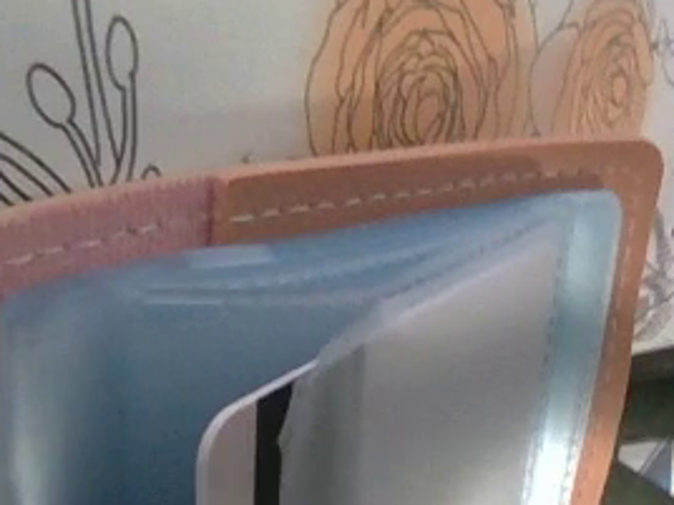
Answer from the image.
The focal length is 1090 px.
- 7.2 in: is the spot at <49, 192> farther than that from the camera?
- no
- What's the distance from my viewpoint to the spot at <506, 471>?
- Roughly 11.1 cm from the viewpoint.
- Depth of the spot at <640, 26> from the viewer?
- About 14.7 cm.
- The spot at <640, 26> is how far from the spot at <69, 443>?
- Roughly 10.1 cm.
